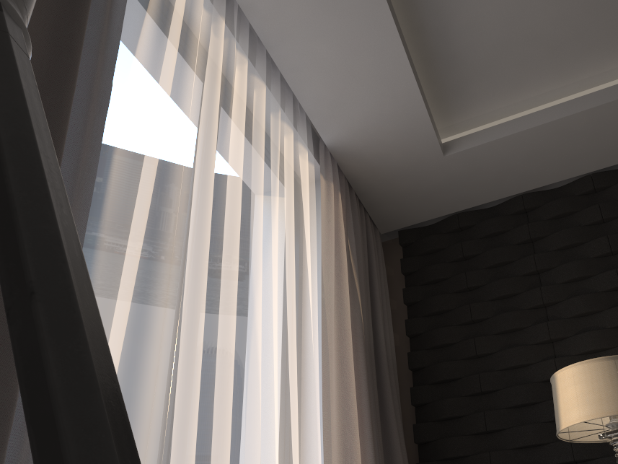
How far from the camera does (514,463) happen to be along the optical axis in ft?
9.71

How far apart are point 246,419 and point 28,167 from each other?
5.78 ft

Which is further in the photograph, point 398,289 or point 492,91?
point 398,289

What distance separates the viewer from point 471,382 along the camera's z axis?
3240 mm

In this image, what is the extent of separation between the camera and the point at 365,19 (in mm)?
2542

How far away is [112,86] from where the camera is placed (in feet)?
5.27

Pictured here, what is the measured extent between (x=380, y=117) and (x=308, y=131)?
363 millimetres

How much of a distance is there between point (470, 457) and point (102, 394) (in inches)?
125

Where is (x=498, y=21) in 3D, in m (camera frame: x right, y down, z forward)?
(0.84, -0.94, 2.74)

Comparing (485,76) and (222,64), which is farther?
(485,76)

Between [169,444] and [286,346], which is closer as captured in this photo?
[169,444]

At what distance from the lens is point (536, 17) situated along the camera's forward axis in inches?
107

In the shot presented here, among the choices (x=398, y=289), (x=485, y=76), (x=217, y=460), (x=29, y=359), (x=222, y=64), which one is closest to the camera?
(x=29, y=359)

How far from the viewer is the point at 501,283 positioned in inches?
133

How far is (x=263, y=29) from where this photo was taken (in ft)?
8.56

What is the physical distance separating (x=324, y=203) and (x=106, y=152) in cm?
157

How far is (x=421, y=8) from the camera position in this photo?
2.70 metres

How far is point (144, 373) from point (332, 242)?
5.07 feet

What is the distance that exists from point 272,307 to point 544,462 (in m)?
1.61

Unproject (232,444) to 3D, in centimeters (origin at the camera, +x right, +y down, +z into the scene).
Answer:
(-22, 63, 192)

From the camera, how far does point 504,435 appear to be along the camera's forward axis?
305cm

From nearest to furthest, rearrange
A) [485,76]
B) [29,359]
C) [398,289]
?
[29,359]
[485,76]
[398,289]

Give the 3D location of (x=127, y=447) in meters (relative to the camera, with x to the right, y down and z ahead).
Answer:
(-0.06, 0.07, 0.23)
